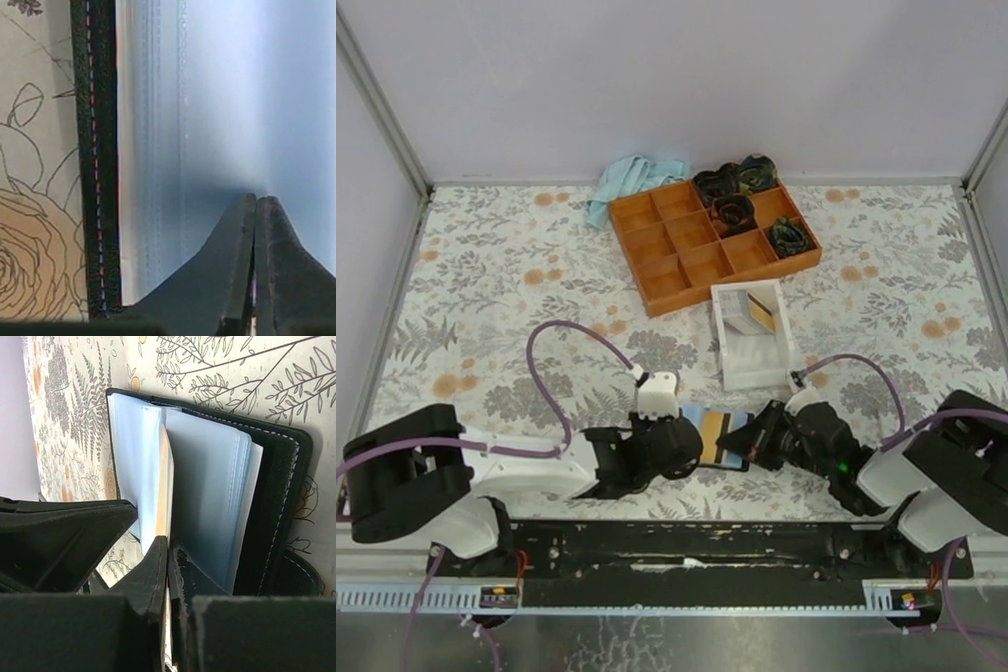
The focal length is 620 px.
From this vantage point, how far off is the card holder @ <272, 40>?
139 mm.

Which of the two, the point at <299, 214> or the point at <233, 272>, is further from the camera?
The point at <299, 214>.

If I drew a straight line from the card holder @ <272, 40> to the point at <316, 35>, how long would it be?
10 mm.

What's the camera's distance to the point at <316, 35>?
137 mm.

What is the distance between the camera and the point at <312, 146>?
143 mm.

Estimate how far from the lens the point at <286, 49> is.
139 mm.

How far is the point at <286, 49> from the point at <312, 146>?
24 mm.

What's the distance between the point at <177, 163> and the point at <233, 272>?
51 mm.

